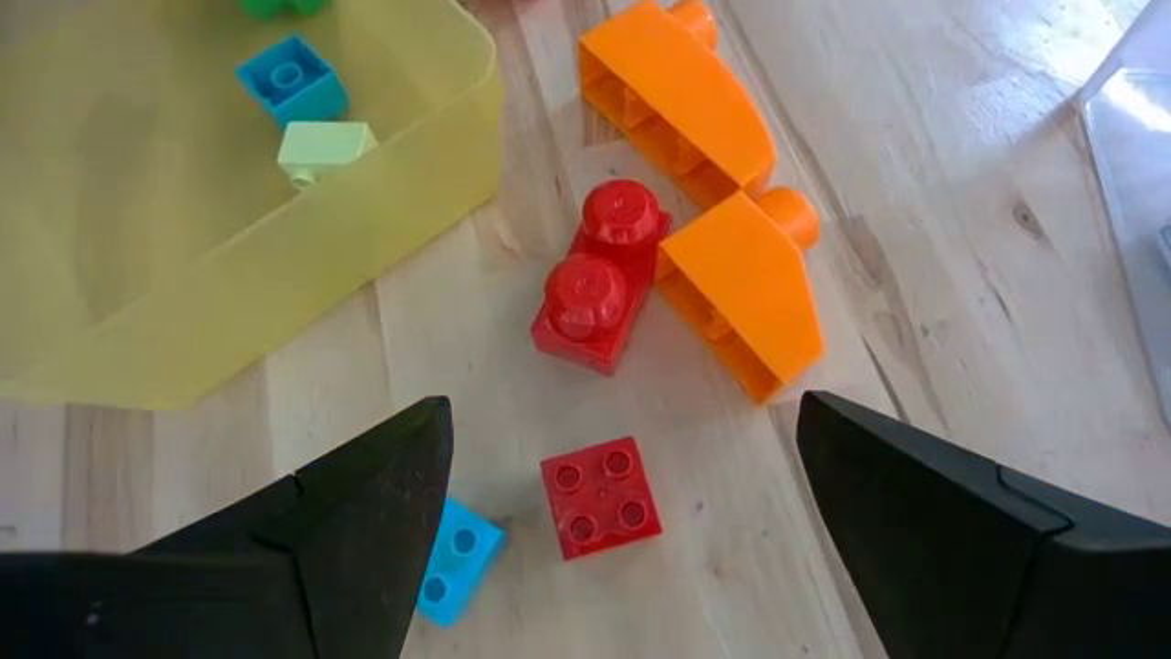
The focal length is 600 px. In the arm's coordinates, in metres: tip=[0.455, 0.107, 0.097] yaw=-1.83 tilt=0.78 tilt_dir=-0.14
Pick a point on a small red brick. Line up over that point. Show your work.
Small red brick: at (602, 495)
Spot straight below the gripper: (646, 493)
Gap right in the image ≈ -0.013 m
Gap up in the image ≈ 0.000 m
Image right, in the arm's axes = (cos(yaw), sin(yaw)) = (cos(-1.83), sin(-1.83)) = (-0.256, -0.967)
Image up, in the arm's axes = (-sin(yaw), cos(yaw)) = (0.967, -0.256)
Move = gap right × image right + gap up × image up = -0.013 × (-0.256, -0.967) + 0.000 × (0.967, -0.256) = (0.003, 0.013) m
Target = tip + move = (0.455, 0.107) + (0.003, 0.013) = (0.458, 0.120) m
Distance to move = √(0.003² + 0.013²) = 0.013 m
Already lined up (within 0.02 m)? 0.013 < 0.02, so yes
